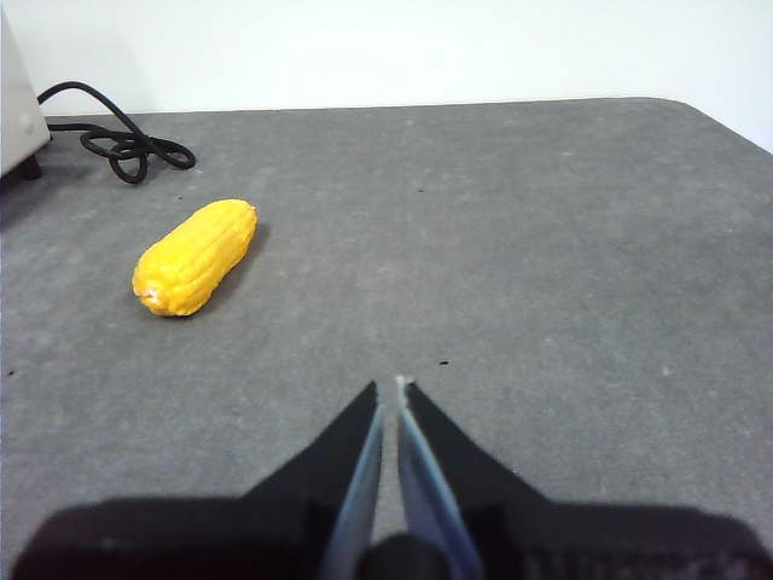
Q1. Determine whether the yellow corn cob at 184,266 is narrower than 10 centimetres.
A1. Yes

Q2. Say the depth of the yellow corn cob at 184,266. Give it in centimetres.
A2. Roughly 33.3 centimetres from the viewpoint.

